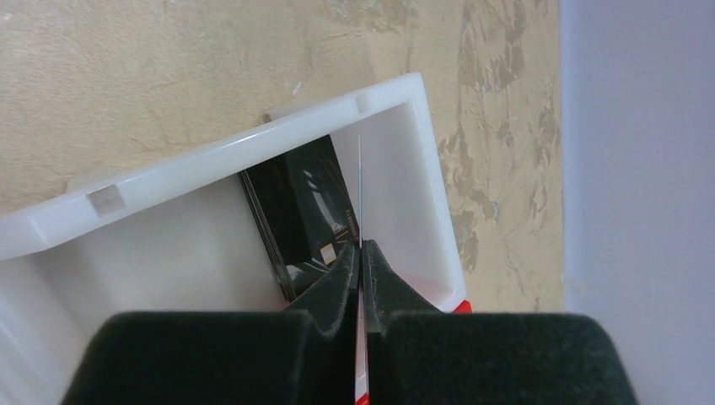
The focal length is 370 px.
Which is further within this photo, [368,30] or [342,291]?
[368,30]

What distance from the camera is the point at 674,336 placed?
1.378 ft

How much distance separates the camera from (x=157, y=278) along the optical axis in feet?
0.568

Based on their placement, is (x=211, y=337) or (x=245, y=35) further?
(x=245, y=35)

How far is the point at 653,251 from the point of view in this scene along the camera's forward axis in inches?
16.22

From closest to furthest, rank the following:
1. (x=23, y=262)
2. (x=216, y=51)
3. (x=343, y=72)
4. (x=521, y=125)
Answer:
1. (x=23, y=262)
2. (x=216, y=51)
3. (x=343, y=72)
4. (x=521, y=125)

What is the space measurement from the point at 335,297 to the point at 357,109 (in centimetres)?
7.8

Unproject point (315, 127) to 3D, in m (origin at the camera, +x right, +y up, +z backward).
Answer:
(-0.017, 0.028, -0.128)

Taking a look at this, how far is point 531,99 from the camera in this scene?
36.5 centimetres

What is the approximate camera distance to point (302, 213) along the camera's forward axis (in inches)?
7.94

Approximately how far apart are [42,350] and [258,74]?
14.7 cm

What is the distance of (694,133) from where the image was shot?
35.5 centimetres

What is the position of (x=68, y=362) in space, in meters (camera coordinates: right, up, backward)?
(-0.127, -0.066, -0.155)

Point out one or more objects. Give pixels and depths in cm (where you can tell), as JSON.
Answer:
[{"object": "clear white bin", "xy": [253, 153]}, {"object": "black credit card", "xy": [303, 211], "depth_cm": 20.3}, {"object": "thin credit card", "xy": [359, 181], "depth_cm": 21.4}]

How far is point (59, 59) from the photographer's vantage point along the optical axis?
0.465ft

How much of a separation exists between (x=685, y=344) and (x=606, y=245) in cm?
13.3

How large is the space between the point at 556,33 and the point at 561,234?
0.230m

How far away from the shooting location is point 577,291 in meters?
0.497
